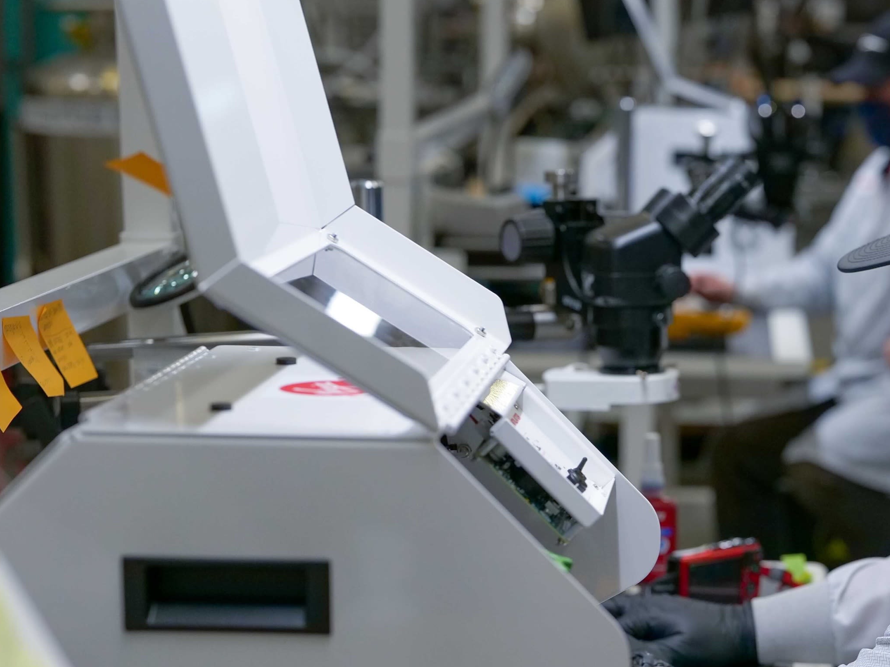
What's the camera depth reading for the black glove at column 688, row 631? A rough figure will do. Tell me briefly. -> Maybe 2.3 m.
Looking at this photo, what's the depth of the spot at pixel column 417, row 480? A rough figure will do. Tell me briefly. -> About 1.7 m from the camera.
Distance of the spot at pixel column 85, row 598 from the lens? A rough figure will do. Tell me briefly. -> 1.7 m.
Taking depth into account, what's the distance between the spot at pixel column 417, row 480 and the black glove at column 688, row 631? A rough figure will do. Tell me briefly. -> Estimated: 0.7 m.
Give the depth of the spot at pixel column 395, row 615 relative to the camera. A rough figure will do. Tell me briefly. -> Approximately 1.7 m.
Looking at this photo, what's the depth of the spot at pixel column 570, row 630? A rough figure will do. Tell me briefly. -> It's roughly 1.7 m from the lens.
